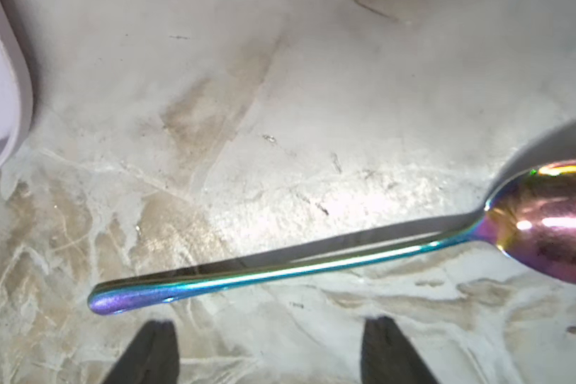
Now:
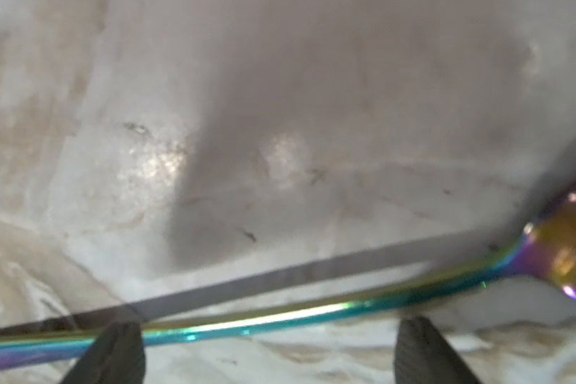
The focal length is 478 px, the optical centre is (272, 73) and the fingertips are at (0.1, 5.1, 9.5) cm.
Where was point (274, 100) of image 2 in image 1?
[349, 128]
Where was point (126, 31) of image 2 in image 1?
[275, 84]
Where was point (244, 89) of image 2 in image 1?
[334, 121]
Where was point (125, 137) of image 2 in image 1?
[262, 143]
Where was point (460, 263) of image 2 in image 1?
[447, 234]
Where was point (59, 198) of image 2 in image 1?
[212, 180]
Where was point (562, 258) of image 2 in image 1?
[502, 231]
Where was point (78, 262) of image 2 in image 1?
[213, 225]
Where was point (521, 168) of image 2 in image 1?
[480, 175]
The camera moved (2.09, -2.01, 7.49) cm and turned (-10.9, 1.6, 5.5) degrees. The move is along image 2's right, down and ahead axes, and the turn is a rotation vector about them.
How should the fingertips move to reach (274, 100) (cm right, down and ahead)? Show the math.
Same point in image 1: (349, 128)
Lens distortion: small, but non-square pixels can throw off triangulation
Estimated depth: about 8.3 cm
Right of the camera = (x - centre x) * depth / focal length = (274 - 272) * 8.3 / 478 = 0.0 cm
Down from the camera = (y - centre y) * depth / focal length = (100 - 73) * 8.3 / 478 = 0.5 cm
From the fingertips = (right, down, depth) - fingertips = (0.0, 0.5, 8.3) - (0.1, 5.1, 9.5) = (-0.1, -4.6, -1.2) cm
Between the fingers? no
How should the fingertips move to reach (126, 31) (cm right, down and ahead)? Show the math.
Same point in image 1: (275, 84)
Lens distortion: small
Corrected for the turn = (275, 84) rotated by (10.9, -1.6, -5.5) degrees = (258, -7)
Parallax in x = 258 - 126 = 132 px
Pixels from centre = 258 - 272 = -14 px
Depth = (focal length * move right - pixels from centre * move ahead) / parallax = (478 * 2.09 - (-14) * 7.49) / 132 = (999.02 - (-104.86)) / 132 = 1103.88 / 132 = 8.4 cm
Right of the camera = (x - centre x) * depth / focal length = (126 - 272) * 8.4 / 478 = -2.6 cm
Down from the camera = (y - centre y) * depth / focal length = (31 - 73) * 8.4 / 478 = -0.7 cm
From the fingertips = (right, down, depth) - fingertips = (-2.6, -0.7, 8.4) - (0.1, 5.1, 9.5) = (-2.7, -5.8, -1.1) cm
Between the fingers? no
